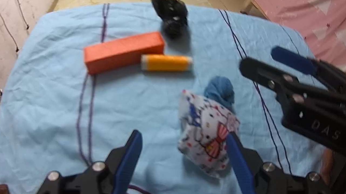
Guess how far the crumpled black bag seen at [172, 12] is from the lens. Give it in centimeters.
19.0
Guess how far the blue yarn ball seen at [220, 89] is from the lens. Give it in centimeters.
15.8
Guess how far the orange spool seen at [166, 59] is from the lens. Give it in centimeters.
17.7
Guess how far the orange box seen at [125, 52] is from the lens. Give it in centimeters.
16.2
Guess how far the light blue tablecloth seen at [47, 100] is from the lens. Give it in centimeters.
13.7
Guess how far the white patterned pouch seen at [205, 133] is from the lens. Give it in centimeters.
12.4
